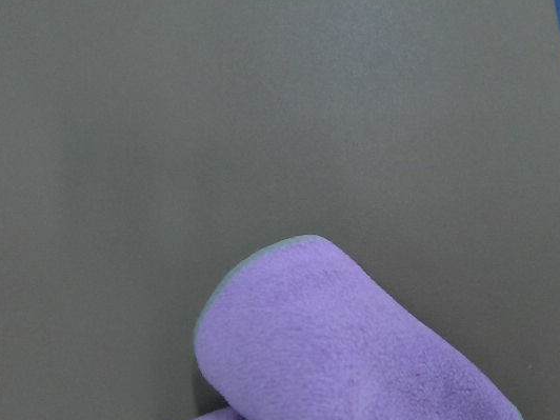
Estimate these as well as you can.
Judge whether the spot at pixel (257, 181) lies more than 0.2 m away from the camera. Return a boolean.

True

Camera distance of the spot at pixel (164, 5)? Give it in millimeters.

About 294 mm

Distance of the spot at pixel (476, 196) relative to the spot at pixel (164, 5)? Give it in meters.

About 0.211 m

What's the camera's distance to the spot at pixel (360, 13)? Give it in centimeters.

About 28.8 cm

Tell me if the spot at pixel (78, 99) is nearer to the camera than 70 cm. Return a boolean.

True

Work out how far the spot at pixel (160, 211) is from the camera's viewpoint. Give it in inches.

About 10.5 in

